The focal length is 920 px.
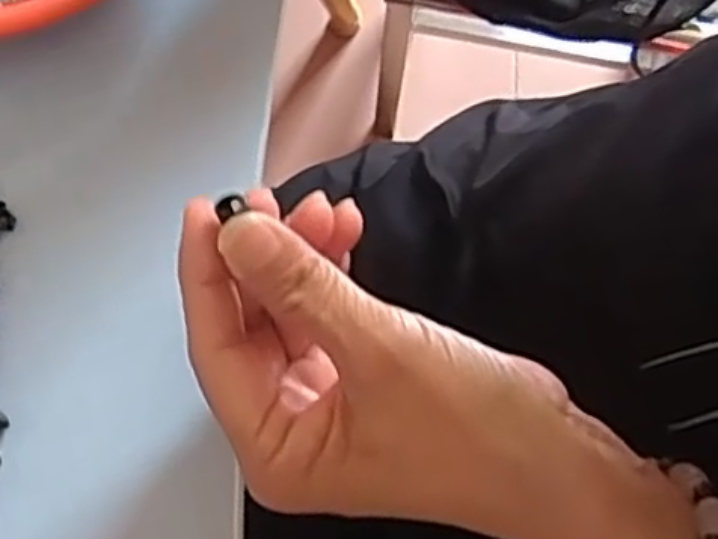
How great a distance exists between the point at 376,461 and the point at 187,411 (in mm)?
84

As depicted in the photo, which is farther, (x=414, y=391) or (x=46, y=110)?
(x=46, y=110)

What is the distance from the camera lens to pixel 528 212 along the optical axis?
46.1 centimetres

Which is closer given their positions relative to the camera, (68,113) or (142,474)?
(142,474)

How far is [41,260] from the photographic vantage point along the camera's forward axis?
32.7 centimetres

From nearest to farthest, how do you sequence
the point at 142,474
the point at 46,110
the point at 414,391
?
1. the point at 414,391
2. the point at 142,474
3. the point at 46,110

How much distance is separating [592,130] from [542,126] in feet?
0.19

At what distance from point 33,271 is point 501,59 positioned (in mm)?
776

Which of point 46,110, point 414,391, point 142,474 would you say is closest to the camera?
point 414,391

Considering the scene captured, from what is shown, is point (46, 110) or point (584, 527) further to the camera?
point (46, 110)

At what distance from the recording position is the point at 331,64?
108.4cm

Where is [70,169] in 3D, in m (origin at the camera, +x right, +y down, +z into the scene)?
(-0.108, -0.037, 0.334)

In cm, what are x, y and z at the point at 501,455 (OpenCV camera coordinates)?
(3.7, 4.8, 25.2)

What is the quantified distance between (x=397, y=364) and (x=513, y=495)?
48 mm

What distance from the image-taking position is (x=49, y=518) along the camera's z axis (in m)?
0.30

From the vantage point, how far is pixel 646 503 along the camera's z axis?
0.27 m

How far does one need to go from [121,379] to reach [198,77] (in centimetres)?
11.9

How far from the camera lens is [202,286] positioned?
264mm

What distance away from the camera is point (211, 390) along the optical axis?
26.5 cm

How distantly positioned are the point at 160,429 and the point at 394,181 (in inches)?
9.56

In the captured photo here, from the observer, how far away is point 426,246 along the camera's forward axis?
484 mm

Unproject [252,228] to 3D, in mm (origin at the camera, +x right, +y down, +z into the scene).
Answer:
(-30, -12, 255)

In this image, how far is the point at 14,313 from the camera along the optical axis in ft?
1.05
